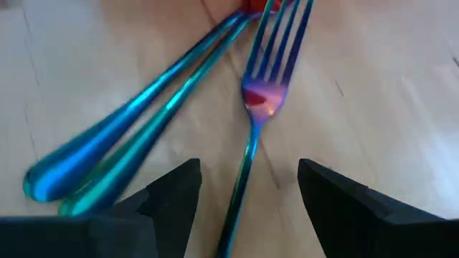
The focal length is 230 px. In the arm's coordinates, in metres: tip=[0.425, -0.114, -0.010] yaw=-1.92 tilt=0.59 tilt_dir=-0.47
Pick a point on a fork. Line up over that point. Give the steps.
Fork: pixel (252, 107)
Spot straight below the gripper: (252, 168)
Offset right in the picture: about 0.000 m
Offset up in the picture: about 0.028 m
Picture right, in the arm's axes = (cos(yaw), sin(yaw)) = (cos(-1.92), sin(-1.92)) = (-0.342, -0.940)
Picture up, in the arm's axes = (-sin(yaw), cos(yaw)) = (0.940, -0.342)
Move = offset right * picture right + offset up * picture up = 0.000 * (-0.342, -0.940) + 0.028 * (0.940, -0.342) = (0.026, -0.010) m
New position = tip + move = (0.425, -0.114) + (0.026, -0.010) = (0.451, -0.124) m
Distance to move = sqrt(0.026^2 + (-0.010)^2) = 0.028 m
Lined up before moving (within 0.02 m)? 0.028 >= 0.02, so no
